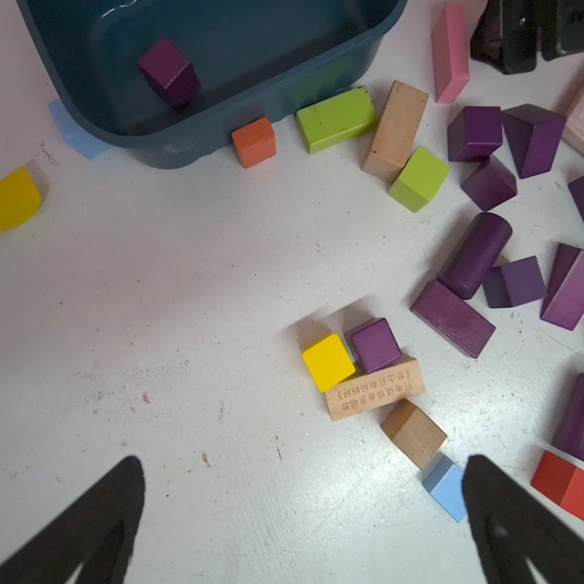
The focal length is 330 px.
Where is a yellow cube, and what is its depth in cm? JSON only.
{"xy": [329, 363], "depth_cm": 23.0}
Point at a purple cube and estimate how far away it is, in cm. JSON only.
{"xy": [168, 70], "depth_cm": 23.9}
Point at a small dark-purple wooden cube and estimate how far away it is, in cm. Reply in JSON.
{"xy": [473, 131], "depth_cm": 24.8}
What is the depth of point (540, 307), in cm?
26.9
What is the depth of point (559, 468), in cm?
24.3
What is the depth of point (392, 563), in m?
0.251
